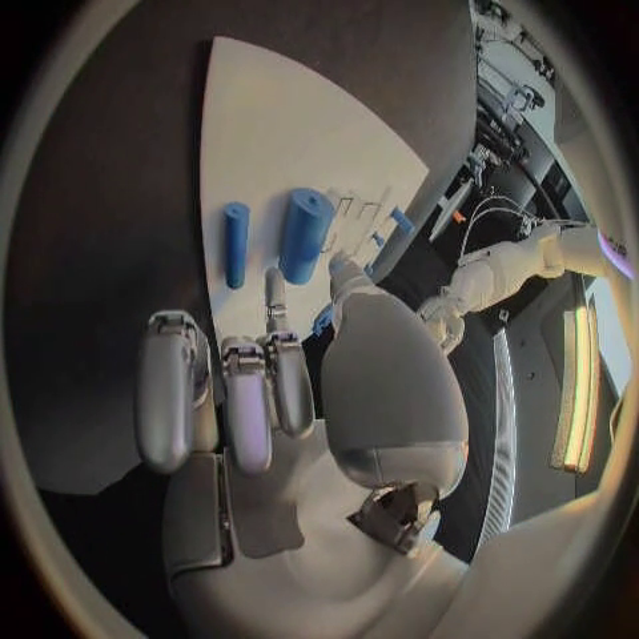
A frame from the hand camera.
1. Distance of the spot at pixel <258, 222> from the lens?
About 11.9 cm.
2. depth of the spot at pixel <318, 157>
About 11.1 cm.
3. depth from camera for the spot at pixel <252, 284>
About 15.9 cm.
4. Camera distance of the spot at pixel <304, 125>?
About 8.6 cm.
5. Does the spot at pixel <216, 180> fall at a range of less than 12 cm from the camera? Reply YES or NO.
YES.
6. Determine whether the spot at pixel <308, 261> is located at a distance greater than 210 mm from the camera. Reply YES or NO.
NO.
